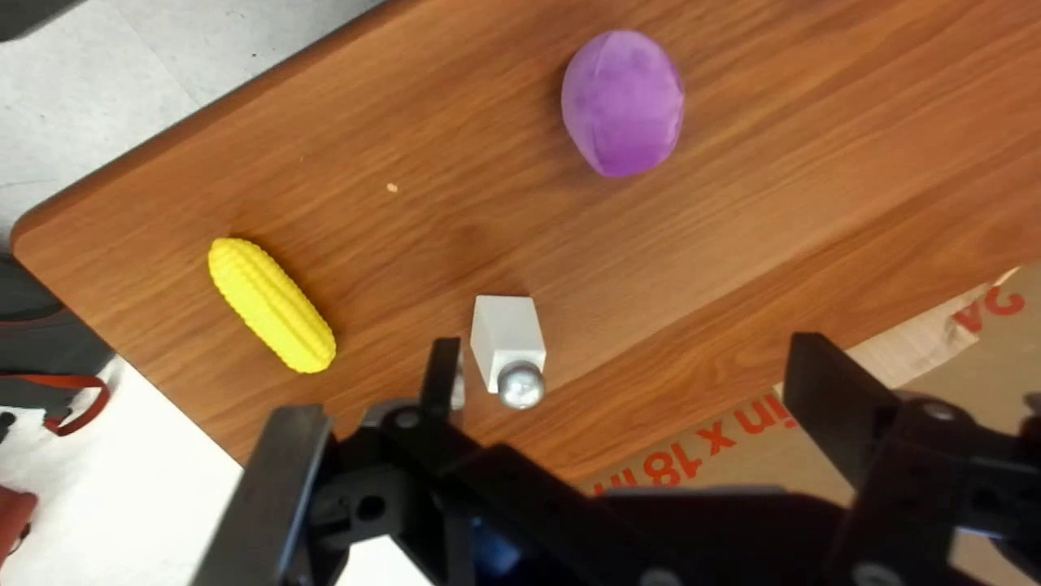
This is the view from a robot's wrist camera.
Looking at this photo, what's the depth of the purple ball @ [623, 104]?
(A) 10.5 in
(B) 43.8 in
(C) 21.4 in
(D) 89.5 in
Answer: (A) 10.5 in
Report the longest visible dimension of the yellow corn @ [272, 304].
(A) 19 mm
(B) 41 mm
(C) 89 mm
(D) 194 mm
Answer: (C) 89 mm
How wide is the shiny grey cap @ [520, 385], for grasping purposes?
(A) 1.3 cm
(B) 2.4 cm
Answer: (B) 2.4 cm
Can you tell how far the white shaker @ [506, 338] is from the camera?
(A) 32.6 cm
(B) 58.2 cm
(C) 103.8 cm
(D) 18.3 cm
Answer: (A) 32.6 cm
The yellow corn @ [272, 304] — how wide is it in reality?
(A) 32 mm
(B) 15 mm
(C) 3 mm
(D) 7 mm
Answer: (A) 32 mm
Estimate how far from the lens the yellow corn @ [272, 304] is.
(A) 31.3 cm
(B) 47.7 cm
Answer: (A) 31.3 cm
